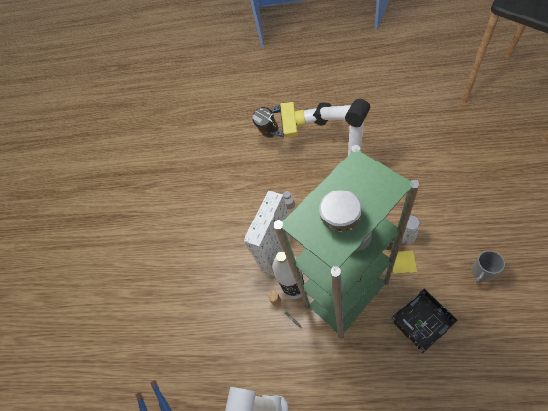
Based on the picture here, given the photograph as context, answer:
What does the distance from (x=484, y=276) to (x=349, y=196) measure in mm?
800

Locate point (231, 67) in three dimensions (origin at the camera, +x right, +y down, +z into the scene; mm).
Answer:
(-244, -794, 2098)

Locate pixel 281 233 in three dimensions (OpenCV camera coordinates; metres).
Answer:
(0.017, 0.061, 0.779)

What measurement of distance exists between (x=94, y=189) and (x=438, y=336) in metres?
1.654

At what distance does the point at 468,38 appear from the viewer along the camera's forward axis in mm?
1884

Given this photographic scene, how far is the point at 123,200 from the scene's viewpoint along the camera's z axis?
5.709ft

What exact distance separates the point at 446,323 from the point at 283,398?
0.604 metres

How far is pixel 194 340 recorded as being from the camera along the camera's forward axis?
1.340m

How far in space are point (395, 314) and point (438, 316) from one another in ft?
0.501

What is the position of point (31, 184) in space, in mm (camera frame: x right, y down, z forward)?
(-1254, -109, 1904)

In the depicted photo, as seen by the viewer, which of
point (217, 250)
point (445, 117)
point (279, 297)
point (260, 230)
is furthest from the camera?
point (445, 117)

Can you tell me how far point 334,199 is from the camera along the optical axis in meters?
0.732

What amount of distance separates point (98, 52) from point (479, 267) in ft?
8.238

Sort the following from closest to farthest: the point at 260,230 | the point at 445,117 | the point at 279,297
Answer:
the point at 260,230 → the point at 279,297 → the point at 445,117

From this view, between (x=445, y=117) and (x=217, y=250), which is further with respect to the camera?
(x=445, y=117)

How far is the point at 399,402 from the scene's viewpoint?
112.1 centimetres

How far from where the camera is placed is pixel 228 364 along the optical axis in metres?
1.276

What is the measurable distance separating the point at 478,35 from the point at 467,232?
117.2 cm

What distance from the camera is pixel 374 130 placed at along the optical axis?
1.688 meters

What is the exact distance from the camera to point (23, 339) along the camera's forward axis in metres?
1.466

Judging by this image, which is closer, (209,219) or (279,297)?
(279,297)

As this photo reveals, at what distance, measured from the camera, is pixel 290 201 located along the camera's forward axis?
58.64 inches

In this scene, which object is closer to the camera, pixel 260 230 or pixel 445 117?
pixel 260 230
